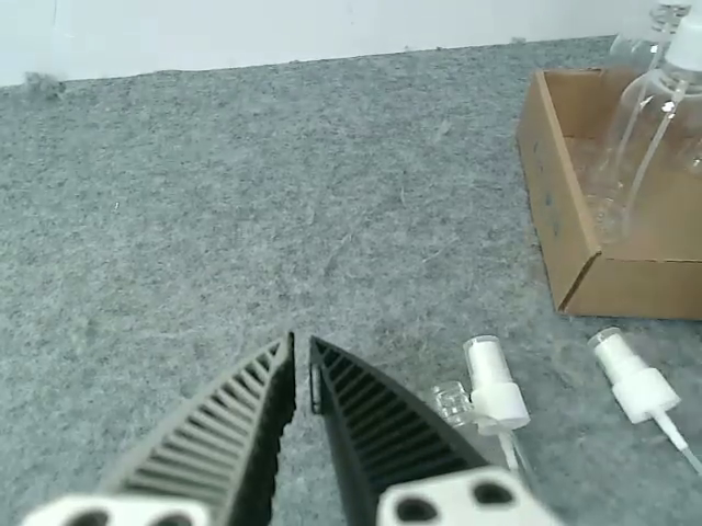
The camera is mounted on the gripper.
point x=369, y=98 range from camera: 0.416 m
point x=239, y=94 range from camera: 0.417 m
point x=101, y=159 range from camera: 0.370 m
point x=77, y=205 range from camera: 0.338 m
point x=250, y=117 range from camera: 0.397 m
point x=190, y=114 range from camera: 0.401 m
